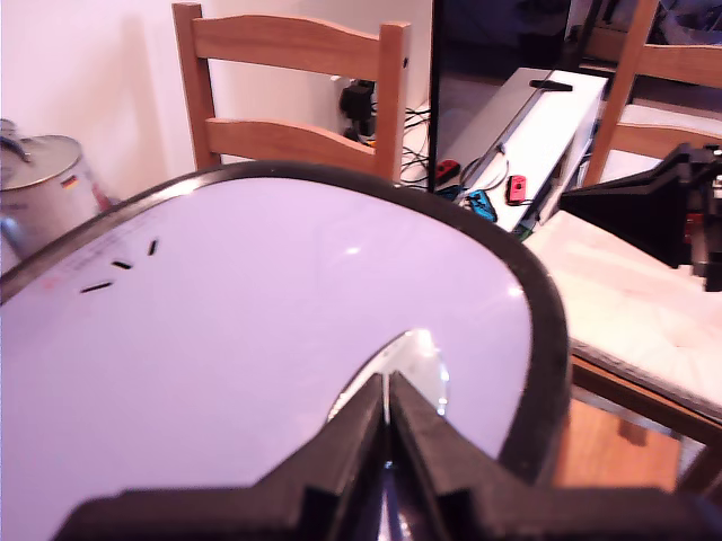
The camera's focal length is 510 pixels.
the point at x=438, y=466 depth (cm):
8.4
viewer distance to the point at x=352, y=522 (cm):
8.3
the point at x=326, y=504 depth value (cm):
6.7
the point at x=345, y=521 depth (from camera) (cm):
7.8
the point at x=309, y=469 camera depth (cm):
8.4
